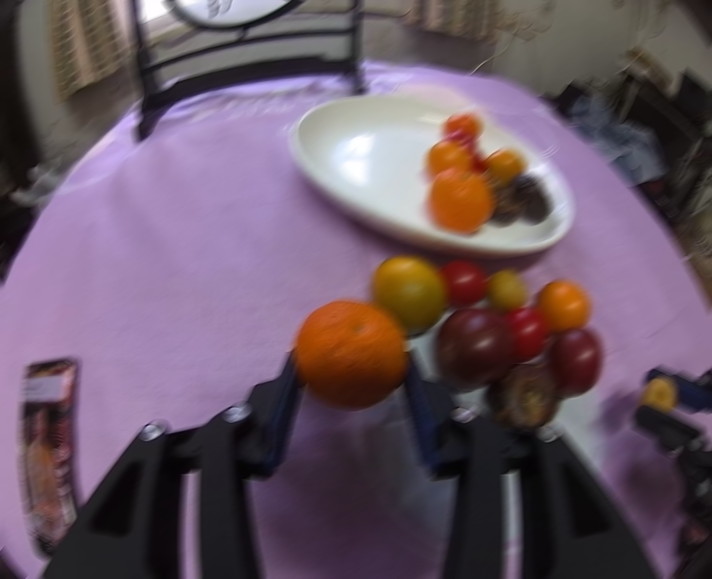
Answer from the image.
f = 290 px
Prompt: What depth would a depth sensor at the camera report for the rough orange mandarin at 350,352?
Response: 0.095 m from the camera.

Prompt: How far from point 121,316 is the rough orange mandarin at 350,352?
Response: Estimated: 0.163 m.

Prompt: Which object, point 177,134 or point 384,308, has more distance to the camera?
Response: That's point 177,134.

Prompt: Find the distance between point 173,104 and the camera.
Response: Depth: 0.370 m.

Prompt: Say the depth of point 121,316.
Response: Approximately 0.146 m.

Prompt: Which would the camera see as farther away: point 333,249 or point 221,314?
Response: My answer is point 333,249.

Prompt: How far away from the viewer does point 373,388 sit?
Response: Its depth is about 0.097 m.

